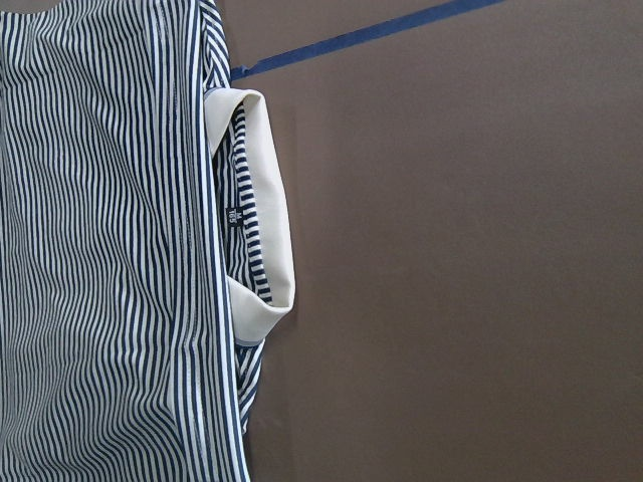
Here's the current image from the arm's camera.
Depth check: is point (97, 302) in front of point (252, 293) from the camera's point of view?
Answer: No.
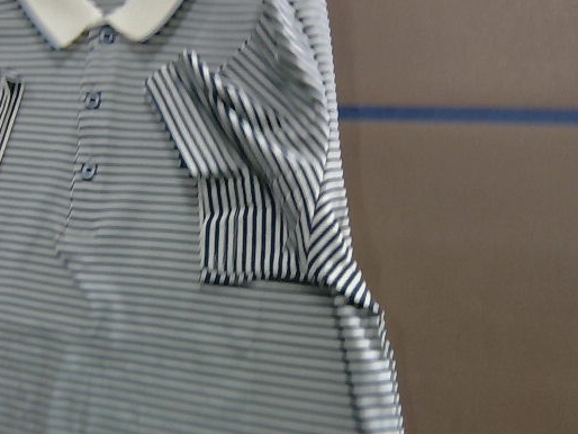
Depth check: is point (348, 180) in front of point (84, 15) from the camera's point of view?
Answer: Yes.
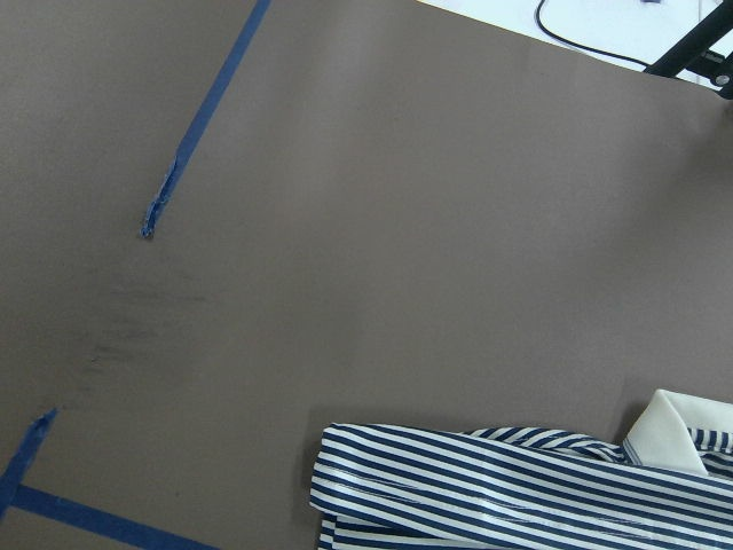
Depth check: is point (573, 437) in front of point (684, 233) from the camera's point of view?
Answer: Yes.
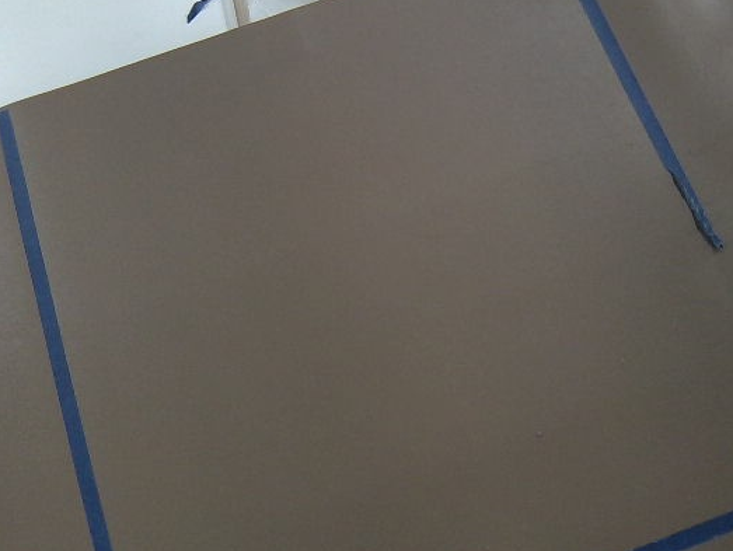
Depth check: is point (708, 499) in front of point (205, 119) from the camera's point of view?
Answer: Yes.
